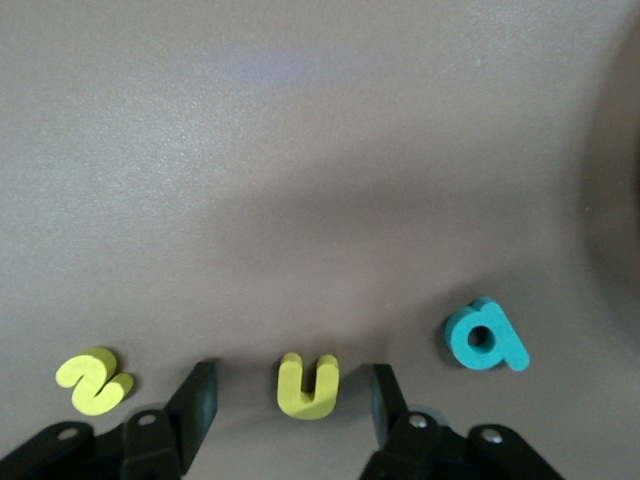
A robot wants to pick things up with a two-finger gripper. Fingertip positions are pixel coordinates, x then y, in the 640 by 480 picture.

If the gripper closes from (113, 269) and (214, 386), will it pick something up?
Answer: No

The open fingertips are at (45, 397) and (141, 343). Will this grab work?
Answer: Yes

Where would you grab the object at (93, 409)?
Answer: [[56, 404], [141, 350]]

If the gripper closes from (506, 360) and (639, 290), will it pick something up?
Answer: No

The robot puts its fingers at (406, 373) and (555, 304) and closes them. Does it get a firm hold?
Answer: Yes

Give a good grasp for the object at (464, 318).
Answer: [[430, 372], [532, 309]]

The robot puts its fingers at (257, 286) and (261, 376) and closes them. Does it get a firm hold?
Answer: No

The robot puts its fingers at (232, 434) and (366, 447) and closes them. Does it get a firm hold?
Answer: No

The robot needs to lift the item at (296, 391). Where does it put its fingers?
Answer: [[251, 380], [362, 385]]

